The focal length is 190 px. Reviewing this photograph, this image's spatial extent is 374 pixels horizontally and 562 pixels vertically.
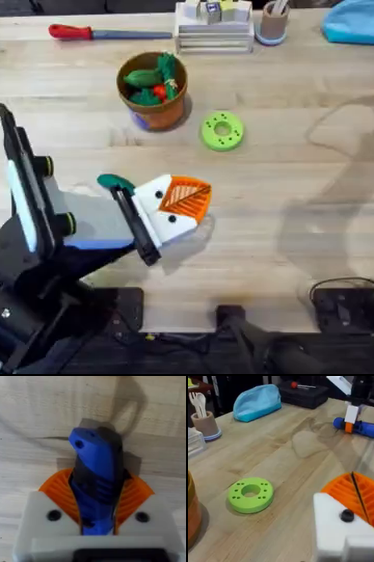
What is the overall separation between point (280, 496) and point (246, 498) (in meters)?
0.071

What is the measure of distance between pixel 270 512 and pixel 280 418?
17.98 inches

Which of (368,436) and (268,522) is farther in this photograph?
(368,436)

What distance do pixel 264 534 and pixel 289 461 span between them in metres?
0.225

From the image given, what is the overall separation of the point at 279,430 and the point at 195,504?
409 millimetres

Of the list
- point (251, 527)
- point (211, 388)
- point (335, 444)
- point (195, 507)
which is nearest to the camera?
point (195, 507)

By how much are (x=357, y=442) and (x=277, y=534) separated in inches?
15.80

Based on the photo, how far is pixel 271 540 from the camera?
0.317 m

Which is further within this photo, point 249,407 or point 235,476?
point 249,407

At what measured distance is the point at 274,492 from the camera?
40.6 centimetres

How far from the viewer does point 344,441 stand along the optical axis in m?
0.577

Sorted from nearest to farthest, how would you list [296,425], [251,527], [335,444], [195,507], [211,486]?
[195,507]
[251,527]
[211,486]
[335,444]
[296,425]

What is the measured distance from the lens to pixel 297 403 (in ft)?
2.700

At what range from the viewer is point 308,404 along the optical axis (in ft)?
2.597

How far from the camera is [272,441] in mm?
582

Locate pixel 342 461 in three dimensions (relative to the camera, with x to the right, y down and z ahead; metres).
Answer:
(0.166, -0.022, 0.495)

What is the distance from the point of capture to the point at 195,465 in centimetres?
49.5

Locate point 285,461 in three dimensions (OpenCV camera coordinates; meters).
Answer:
(0.012, -0.018, 0.496)

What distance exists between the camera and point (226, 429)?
0.653 metres

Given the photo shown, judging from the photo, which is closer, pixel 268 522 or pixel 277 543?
pixel 277 543

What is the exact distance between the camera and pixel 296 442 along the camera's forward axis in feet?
1.895

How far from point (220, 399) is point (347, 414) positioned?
2.518 m

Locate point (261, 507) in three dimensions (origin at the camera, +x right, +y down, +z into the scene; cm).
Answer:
(-3.7, 7.1, 36.0)
